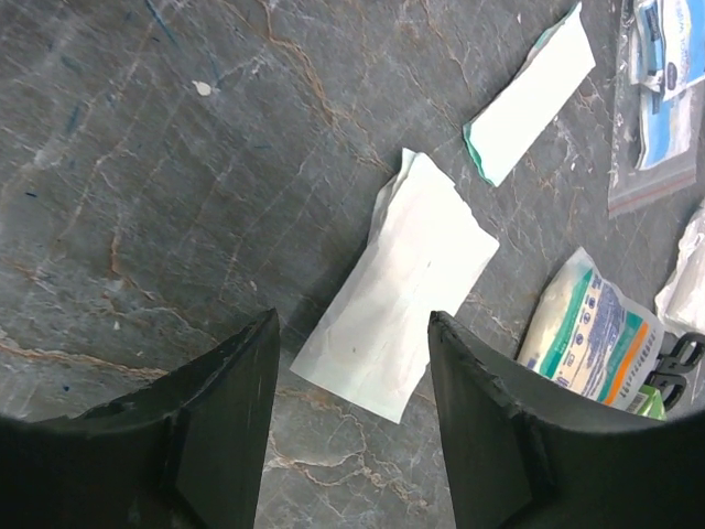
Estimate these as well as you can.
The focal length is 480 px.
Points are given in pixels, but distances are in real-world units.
distance from point <162, 301> to point <433, 355> is roughly 3 inches
Measured from the camera, point <162, 301> is 5 inches away.
Between point <470, 367> and point <622, 140>, the distance is 8 inches.
The camera sees point <433, 355> at a depth of 6 inches.
